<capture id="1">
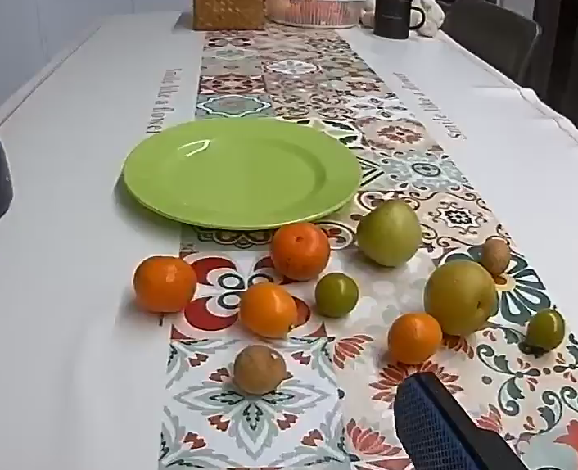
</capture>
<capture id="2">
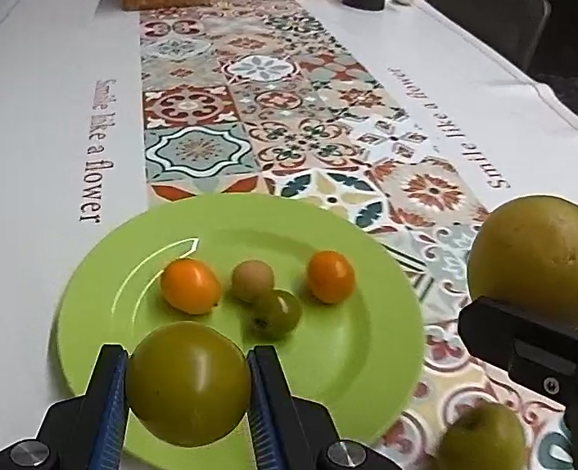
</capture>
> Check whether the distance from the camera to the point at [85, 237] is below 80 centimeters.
yes
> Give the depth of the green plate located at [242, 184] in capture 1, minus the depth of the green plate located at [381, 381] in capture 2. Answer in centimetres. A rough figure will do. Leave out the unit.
19
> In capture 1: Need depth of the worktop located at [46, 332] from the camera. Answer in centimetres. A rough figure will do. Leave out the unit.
30
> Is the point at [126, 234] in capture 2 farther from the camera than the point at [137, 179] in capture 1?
no
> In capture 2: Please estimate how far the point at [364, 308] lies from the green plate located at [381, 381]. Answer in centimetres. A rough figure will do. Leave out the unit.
6
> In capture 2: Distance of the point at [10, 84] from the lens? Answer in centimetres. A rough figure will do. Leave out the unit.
56
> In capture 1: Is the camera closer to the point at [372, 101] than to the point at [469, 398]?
no
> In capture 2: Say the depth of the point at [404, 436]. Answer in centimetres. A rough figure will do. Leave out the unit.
26
